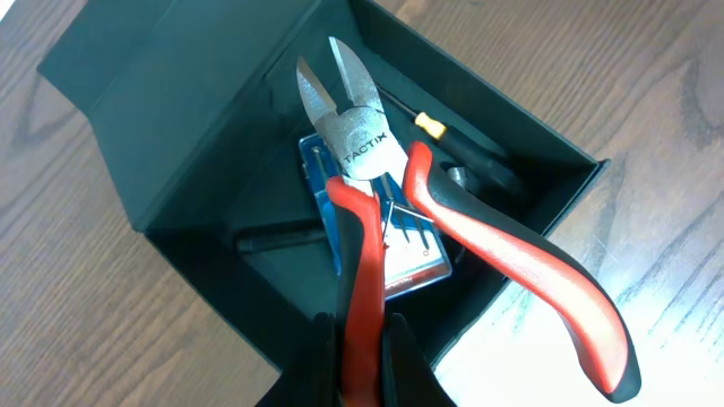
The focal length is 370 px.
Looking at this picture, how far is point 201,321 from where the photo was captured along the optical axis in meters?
0.295

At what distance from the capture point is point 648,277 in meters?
0.248

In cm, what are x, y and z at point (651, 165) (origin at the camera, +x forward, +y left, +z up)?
(25.3, -19.9, 2.7)

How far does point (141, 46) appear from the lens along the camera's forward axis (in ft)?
1.041

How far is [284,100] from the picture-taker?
25.6cm

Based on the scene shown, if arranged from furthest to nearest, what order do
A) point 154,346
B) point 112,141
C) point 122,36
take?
point 122,36 > point 154,346 > point 112,141

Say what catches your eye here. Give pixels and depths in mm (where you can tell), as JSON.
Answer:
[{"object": "thin dark screwdriver", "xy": [429, 121], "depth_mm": 271}, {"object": "clear blue bit case", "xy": [419, 242]}, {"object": "short black rod", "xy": [277, 239], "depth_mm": 282}]

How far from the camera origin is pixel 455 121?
277mm

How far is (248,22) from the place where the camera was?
0.784 ft

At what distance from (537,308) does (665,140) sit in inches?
5.76

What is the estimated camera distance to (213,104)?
22.4cm

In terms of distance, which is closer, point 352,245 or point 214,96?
point 352,245

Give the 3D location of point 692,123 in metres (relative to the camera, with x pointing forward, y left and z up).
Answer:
(0.251, -0.226, 0.055)

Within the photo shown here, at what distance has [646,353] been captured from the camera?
245mm

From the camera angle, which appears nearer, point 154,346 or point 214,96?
point 214,96

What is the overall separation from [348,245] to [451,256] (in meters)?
0.182

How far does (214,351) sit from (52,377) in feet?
0.499

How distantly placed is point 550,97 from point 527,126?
83mm
